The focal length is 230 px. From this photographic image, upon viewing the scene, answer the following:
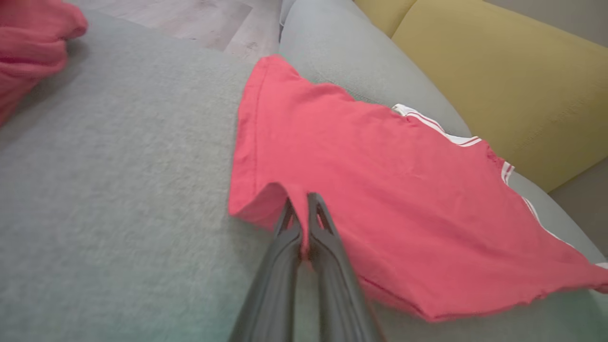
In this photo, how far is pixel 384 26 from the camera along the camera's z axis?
147.5cm

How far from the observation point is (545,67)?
0.582 m

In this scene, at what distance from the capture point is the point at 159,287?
0.340 ft

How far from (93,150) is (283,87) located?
19.6cm

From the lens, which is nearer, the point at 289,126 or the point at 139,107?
the point at 139,107

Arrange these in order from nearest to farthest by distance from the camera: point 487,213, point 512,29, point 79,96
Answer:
1. point 79,96
2. point 487,213
3. point 512,29

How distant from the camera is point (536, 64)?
60.3cm

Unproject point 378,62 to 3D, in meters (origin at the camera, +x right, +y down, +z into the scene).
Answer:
(0.208, -0.331, 0.642)

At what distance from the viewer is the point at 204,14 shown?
1347mm

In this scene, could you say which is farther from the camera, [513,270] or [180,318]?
[513,270]

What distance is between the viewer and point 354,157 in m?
0.228

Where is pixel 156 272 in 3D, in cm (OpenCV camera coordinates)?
(-6.9, 4.2, 10.7)

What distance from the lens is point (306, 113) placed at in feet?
0.847

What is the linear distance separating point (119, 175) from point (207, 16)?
1618 mm

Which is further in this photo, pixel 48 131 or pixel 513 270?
pixel 513 270

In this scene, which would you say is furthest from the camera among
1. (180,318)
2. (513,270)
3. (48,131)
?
(513,270)

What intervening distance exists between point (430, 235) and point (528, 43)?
83.7 centimetres

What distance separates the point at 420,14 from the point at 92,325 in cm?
158.4

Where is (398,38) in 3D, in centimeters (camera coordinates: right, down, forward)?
(53.4, -81.3, 129.8)

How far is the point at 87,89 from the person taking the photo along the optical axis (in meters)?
0.161

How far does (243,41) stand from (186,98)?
4.438 ft

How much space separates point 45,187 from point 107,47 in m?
0.167

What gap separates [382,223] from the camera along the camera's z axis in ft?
0.599
